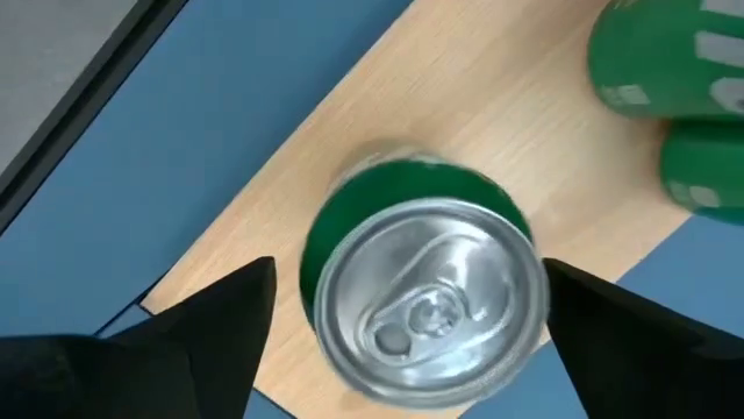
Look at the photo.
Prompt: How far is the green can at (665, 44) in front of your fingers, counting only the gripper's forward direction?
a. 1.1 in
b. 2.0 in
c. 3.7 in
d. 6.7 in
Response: b.

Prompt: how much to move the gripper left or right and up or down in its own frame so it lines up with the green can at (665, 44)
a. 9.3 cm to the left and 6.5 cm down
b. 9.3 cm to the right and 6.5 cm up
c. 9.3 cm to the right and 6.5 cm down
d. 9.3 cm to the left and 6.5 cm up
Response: b.

